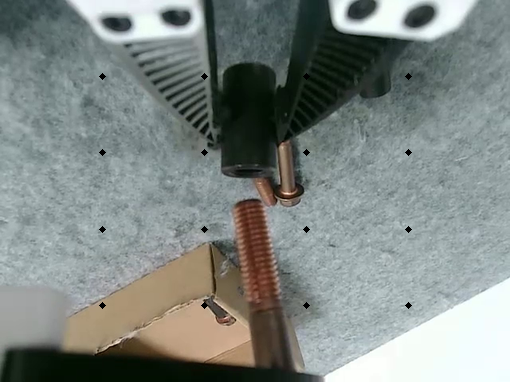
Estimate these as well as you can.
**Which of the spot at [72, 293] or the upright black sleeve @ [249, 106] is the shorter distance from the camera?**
the upright black sleeve @ [249, 106]

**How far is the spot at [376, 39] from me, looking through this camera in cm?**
The depth is 8.2 centimetres.

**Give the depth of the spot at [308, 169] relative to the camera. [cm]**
24.5 centimetres or so.

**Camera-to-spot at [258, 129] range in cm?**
The depth is 12.6 centimetres.

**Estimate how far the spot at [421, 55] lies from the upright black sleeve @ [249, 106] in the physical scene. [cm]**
roughly 13.5 centimetres

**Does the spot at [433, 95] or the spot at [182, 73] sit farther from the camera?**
The spot at [433, 95] is more distant.

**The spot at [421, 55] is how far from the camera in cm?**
About 20.7 centimetres from the camera.

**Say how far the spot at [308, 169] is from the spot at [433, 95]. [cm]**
The distance is about 9.0 centimetres.

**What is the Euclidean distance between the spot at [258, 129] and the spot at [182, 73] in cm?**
It comes to 4.0 centimetres.

